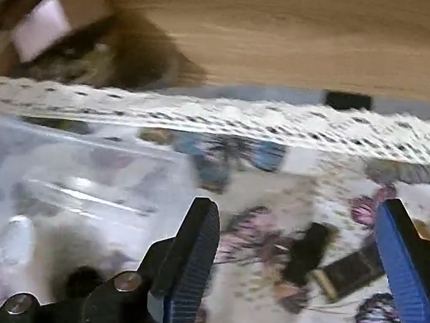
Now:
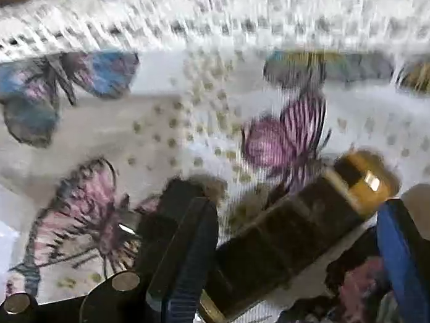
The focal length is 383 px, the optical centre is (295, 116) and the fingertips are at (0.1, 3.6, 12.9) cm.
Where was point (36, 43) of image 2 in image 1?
[212, 124]
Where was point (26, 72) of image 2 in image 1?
[208, 143]
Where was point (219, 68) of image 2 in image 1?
[339, 165]
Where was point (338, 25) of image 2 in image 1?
[410, 147]
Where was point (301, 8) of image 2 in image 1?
[389, 136]
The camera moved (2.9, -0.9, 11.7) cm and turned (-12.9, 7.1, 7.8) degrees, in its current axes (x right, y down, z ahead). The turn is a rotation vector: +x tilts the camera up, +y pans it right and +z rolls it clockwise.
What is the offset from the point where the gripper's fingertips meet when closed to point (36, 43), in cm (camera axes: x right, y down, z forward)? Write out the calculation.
In image 1: (212, 124)
Lens distortion: too large to triangulate
Estimated depth ≈ 15.9 cm
Right of the camera ≈ -13.1 cm
Down from the camera ≈ -3.7 cm
Offset = (right, down, depth) - fingertips = (-13.1, -3.7, 15.9) - (0.1, 3.6, 12.9) = (-13.2, -7.3, 3.0) cm
Between the fingers? no
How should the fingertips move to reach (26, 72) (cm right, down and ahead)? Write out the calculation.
In image 1: (208, 143)
Lens distortion: too large to triangulate
Estimated depth ≈ 15.4 cm
Right of the camera ≈ -13.3 cm
Down from the camera ≈ -2.2 cm
Offset = (right, down, depth) - fingertips = (-13.3, -2.2, 15.4) - (0.1, 3.6, 12.9) = (-13.4, -5.8, 2.5) cm
Between the fingers? no
